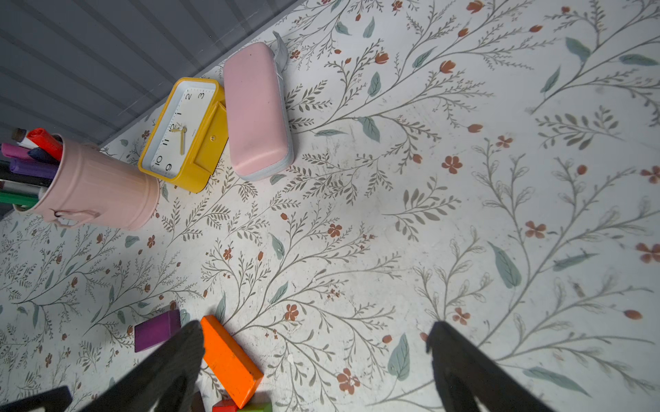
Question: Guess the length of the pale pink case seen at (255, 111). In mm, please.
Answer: Roughly 170 mm at its longest.

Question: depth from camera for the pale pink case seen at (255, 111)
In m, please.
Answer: Close to 0.272 m.

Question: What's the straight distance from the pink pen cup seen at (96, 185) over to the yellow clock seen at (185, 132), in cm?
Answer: roughly 12.0 cm

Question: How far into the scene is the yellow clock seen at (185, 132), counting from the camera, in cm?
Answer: The depth is 32.8 cm.

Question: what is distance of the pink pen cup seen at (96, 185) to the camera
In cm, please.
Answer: I'd say 28.4 cm.

